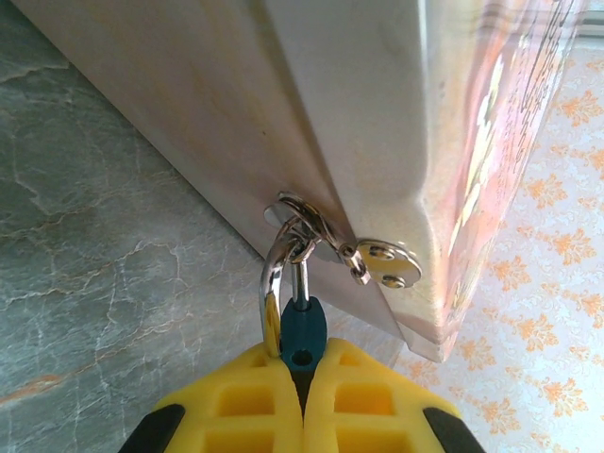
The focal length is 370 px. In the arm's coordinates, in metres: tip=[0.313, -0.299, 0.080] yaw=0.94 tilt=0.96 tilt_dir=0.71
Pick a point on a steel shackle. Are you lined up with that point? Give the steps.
Steel shackle: pixel (272, 278)
Where the gripper would land if lowered vertically: (142, 263)
Offset right in the image ≈ 0.000 m
Offset up in the image ≈ 0.026 m, ignoring height (the point only appears below the landing spot because of the viewpoint)
Image right, in the arm's axes = (cos(yaw), sin(yaw)) = (cos(0.94), sin(0.94)) = (0.590, 0.808)
Image up, in the arm's axes = (-sin(yaw), cos(yaw)) = (-0.808, 0.590)
Move = offset right · image right + offset up · image up = 0.000 · (0.590, 0.808) + 0.026 · (-0.808, 0.590) = (-0.021, 0.015) m
New position = tip + move = (0.313, -0.299) + (-0.021, 0.015) = (0.292, -0.284) m
Distance to move = √((-0.021)² + 0.015²) = 0.026 m
Lined up (within 0.02 m)? 0.026 ≥ 0.02, so no
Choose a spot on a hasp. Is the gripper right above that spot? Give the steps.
Hasp: pixel (382, 262)
Where the gripper would land if lowered vertically: (142, 263)
Offset right in the image ≈ 0.011 m
Offset up in the image ≈ 0.032 m
Image right, in the arm's axes = (cos(yaw), sin(yaw)) = (cos(0.94), sin(0.94)) = (0.590, 0.808)
Image up, in the arm's axes = (-sin(yaw), cos(yaw)) = (-0.808, 0.590)
Move = offset right · image right + offset up · image up = 0.011 · (0.590, 0.808) + 0.032 · (-0.808, 0.590) = (-0.019, 0.028) m
New position = tip + move = (0.313, -0.299) + (-0.019, 0.028) = (0.294, -0.271) m
Distance to move = √((-0.019)² + 0.028²) = 0.034 m
Lined up (within 0.02 m)? 0.034 ≥ 0.02, so no
